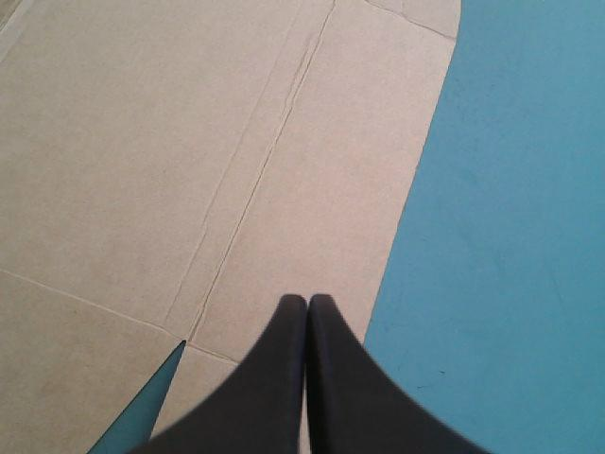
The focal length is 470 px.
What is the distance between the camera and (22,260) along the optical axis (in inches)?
10.34

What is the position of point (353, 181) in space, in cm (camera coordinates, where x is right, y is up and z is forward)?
(3.5, 1.6, 31.6)

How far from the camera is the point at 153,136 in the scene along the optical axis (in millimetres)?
297

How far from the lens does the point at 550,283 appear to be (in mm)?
324

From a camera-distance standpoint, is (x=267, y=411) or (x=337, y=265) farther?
(x=337, y=265)

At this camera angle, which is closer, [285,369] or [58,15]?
[285,369]

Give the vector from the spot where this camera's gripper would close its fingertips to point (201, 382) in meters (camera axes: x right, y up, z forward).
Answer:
(-0.057, -0.067, 0.140)

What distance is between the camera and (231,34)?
1.082 feet

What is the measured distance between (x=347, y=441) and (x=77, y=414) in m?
0.24

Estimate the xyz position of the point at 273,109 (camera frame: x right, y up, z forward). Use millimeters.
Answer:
(-19, 66, 319)

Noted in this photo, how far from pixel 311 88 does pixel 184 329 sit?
181 millimetres

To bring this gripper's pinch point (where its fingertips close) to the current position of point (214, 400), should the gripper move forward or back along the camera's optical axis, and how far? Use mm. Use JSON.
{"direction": "back", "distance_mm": 50}

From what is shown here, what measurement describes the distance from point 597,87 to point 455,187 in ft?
0.54

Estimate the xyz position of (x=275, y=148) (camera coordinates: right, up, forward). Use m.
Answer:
(-0.017, 0.038, 0.311)

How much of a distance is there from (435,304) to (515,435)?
91mm

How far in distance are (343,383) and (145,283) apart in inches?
8.52

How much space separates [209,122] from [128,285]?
0.11m

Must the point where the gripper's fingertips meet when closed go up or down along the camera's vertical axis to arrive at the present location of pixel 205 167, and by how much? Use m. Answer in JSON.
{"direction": "up", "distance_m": 0.056}

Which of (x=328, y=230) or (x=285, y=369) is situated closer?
(x=285, y=369)

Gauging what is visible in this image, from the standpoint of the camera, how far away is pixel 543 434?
293 mm

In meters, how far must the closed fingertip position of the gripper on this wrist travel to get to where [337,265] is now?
0.18

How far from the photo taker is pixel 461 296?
30.8 cm

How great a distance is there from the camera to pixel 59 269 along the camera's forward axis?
0.27 m

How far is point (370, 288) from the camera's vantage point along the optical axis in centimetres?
29.7

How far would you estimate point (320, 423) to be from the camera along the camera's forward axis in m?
0.07
